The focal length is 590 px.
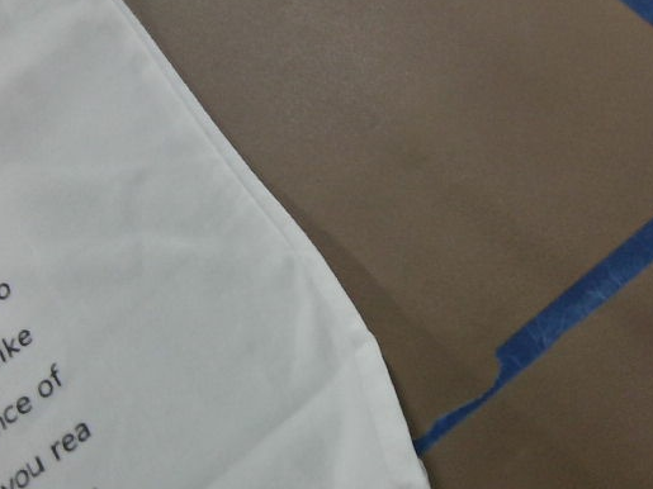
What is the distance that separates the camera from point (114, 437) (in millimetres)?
210

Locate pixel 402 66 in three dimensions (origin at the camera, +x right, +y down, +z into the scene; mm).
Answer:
(28, -66, 217)

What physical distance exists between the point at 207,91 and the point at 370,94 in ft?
0.22

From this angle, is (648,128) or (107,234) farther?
(107,234)

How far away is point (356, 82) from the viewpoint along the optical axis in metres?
0.22

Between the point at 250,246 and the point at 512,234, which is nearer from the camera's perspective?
the point at 512,234

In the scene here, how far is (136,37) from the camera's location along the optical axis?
0.25m

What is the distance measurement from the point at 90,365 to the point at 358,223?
0.367ft

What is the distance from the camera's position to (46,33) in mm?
262

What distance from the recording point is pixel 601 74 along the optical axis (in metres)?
0.20

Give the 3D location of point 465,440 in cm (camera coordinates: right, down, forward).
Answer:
(4.4, 6.1, 18.1)

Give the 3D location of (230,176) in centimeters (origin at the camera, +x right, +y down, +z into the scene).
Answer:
(-3.6, -2.6, 22.3)

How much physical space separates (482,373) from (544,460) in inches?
1.22

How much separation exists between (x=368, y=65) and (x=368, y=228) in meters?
0.06

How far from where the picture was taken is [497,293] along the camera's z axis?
0.620ft

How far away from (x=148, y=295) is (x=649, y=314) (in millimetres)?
170

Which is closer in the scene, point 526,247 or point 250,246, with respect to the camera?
point 526,247

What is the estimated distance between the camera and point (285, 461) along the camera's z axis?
192 mm

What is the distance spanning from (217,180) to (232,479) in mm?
107

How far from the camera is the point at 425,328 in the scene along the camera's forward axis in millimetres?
192

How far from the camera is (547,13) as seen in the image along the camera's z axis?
0.21 m
